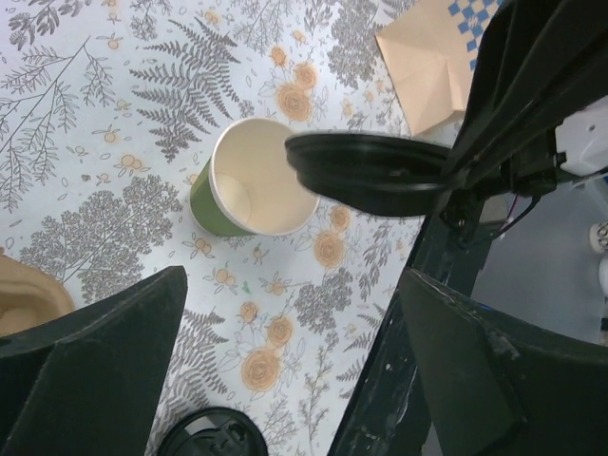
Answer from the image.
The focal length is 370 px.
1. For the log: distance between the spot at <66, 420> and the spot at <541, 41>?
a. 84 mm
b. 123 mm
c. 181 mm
c. 181 mm
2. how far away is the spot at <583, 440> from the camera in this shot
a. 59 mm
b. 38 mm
a. 59 mm
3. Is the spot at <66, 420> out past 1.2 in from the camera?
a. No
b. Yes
b. Yes
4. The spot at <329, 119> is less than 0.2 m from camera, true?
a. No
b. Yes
a. No
